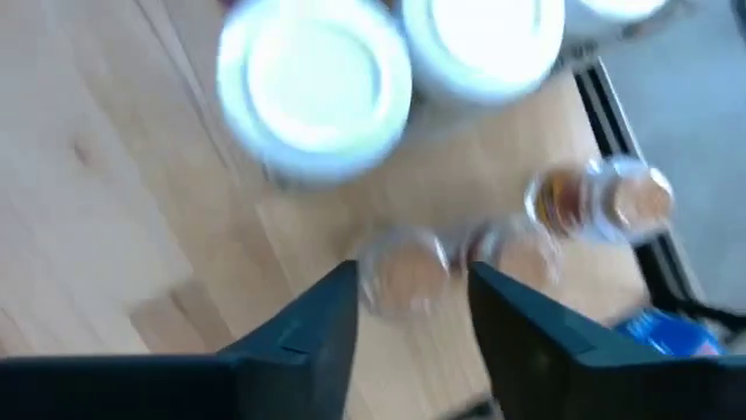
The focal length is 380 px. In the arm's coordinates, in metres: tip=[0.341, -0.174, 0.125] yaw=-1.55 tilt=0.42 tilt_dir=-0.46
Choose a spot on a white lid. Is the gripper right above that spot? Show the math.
White lid: pixel (485, 42)
Going straight down, the gripper lands at: (365, 249)
Offset right in the image ≈ 0.013 m
Offset up in the image ≈ 0.062 m
Image right, in the arm's axes = (cos(yaw), sin(yaw)) = (cos(-1.55), sin(-1.55)) = (0.021, -1.000)
Image up, in the arm's axes = (-sin(yaw), cos(yaw)) = (1.000, 0.021)
Move = offset right × image right + offset up × image up = 0.013 × (0.021, -1.000) + 0.062 × (1.000, 0.021) = (0.062, -0.012) m
Goal = tip + move = (0.341, -0.174) + (0.062, -0.012) = (0.403, -0.186) m
Length of the move = √(0.062² + (-0.012)²) = 0.063 m
Lined up (within 0.02 m)? 0.063 ≥ 0.02, so no
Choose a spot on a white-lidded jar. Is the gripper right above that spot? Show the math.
White-lidded jar: pixel (315, 69)
Going straight down, the gripper lands at: (365, 249)
Offset right in the image ≈ -0.030 m
Offset up in the image ≈ 0.050 m
Image right, in the arm's axes = (cos(yaw), sin(yaw)) = (cos(-1.55), sin(-1.55)) = (0.021, -1.000)
Image up, in the arm's axes = (-sin(yaw), cos(yaw)) = (1.000, 0.021)
Move = offset right × image right + offset up × image up = -0.030 × (0.021, -1.000) + 0.050 × (1.000, 0.021) = (0.049, 0.031) m
Goal = tip + move = (0.341, -0.174) + (0.049, 0.031) = (0.390, -0.143) m
Length of the move = √(0.049² + 0.031²) = 0.058 m
Lined up (within 0.02 m)? 0.058 ≥ 0.02, so no
